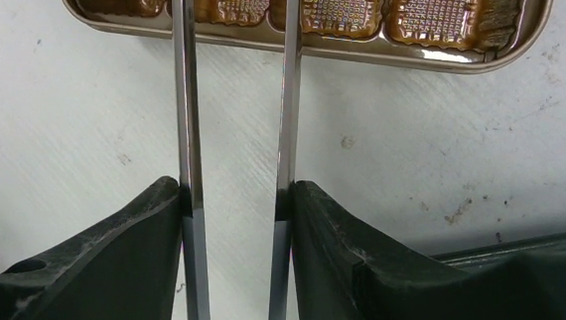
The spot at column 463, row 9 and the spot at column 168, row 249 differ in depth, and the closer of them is the spot at column 168, row 249.
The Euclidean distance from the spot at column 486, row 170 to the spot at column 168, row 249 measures 15.8 centimeters.
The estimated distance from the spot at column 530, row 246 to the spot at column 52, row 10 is 27.8 centimeters.
